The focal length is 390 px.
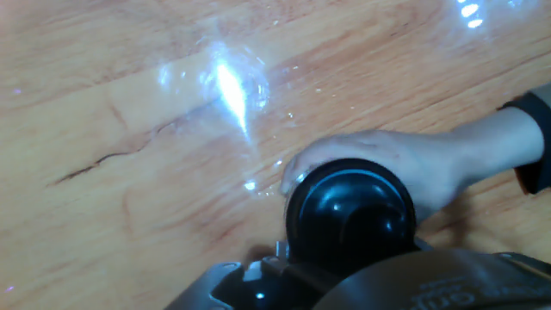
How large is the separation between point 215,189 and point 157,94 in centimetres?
8.4

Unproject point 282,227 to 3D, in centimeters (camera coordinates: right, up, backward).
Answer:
(0.1, -5.5, -30.2)

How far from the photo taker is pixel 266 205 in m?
0.301

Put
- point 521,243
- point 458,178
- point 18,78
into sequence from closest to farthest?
point 458,178
point 18,78
point 521,243

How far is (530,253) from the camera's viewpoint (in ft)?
1.026

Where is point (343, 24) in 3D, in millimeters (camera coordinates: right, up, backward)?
(48, 101, -300)

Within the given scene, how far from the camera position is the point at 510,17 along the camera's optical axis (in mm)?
307

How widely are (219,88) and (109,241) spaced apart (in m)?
0.142

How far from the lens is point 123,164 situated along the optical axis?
294 millimetres

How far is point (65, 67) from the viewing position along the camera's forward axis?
0.290 m

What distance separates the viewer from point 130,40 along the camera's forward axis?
0.960 feet

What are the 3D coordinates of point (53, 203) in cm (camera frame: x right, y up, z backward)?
(-16.9, -3.5, -29.2)

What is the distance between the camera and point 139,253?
11.65 inches

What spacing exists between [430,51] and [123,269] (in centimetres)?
28.9

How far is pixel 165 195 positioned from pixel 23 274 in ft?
0.395

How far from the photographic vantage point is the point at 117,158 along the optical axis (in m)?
0.294

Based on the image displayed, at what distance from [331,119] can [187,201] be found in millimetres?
128

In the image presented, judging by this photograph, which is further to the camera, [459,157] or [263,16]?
[263,16]

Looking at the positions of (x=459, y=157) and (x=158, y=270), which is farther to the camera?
(x=158, y=270)

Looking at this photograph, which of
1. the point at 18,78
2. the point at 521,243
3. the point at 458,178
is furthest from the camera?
the point at 521,243

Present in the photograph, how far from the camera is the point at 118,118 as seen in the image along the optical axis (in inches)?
11.54

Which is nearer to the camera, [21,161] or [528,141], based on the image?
[528,141]

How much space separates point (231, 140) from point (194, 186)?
0.045 meters
